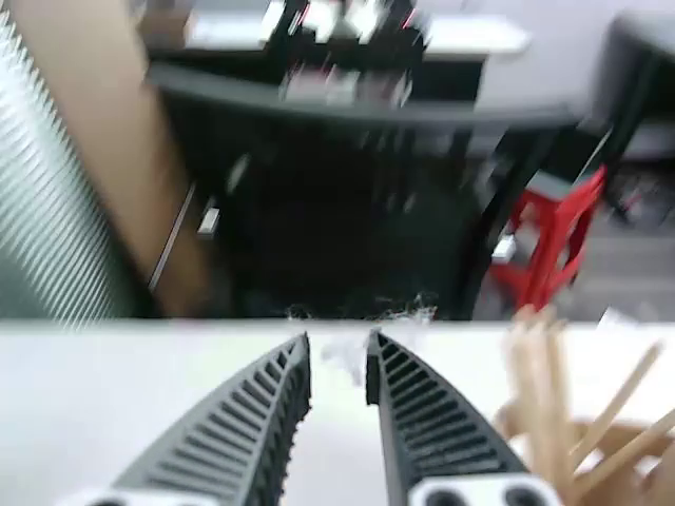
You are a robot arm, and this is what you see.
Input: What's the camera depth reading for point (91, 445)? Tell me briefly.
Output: 396 millimetres.
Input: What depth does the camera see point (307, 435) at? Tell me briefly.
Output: Estimated at 398 millimetres.
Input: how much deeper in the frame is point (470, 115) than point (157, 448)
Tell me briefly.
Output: I'd say 444 millimetres.
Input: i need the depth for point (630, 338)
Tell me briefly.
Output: Estimated at 470 millimetres.
